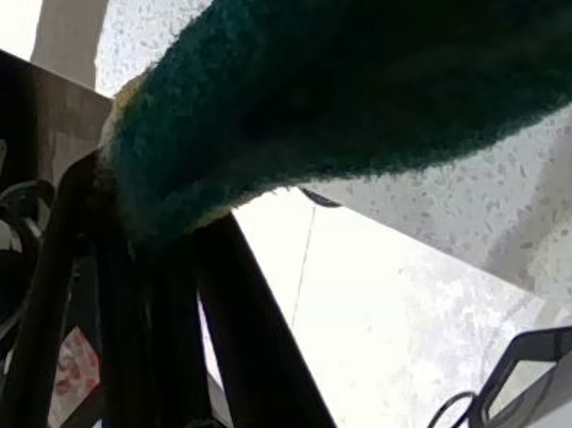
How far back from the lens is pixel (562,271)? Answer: Approximately 14.0 in.
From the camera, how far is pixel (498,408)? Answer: Approximately 46.0 in.
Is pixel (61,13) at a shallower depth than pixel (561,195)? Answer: No.
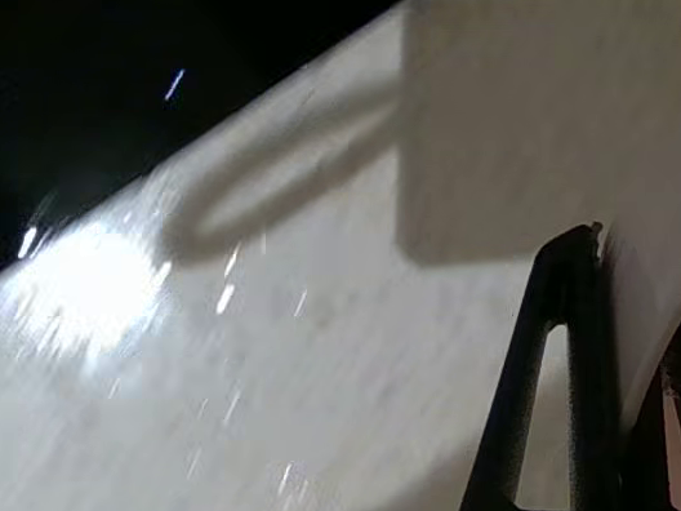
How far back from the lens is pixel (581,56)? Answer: Approximately 7.6 in.
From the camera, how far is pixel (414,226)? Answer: Approximately 7.9 in.
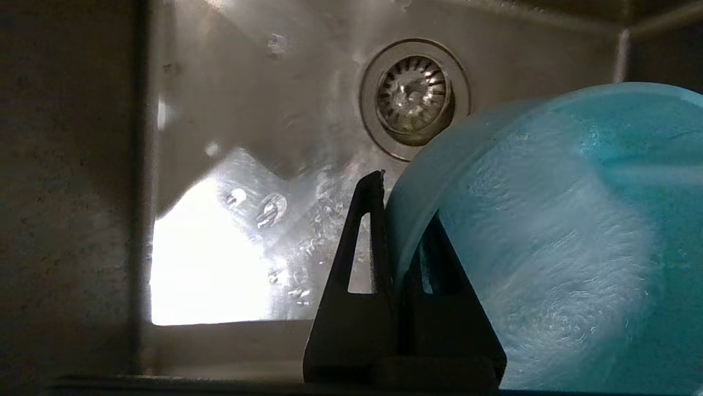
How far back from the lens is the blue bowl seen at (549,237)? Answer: Approximately 5.9 in.
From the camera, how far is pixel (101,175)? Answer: Approximately 9.0 in.
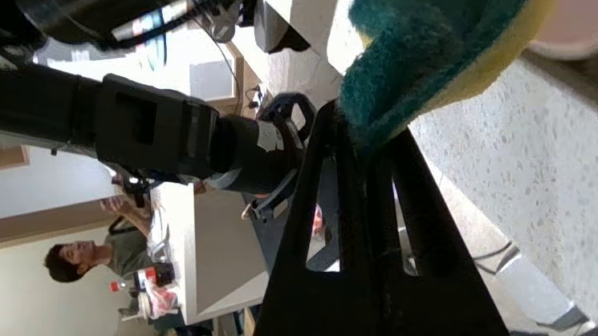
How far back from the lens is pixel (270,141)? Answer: Approximately 22.5 in.
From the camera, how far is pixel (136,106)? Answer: Approximately 18.1 in.
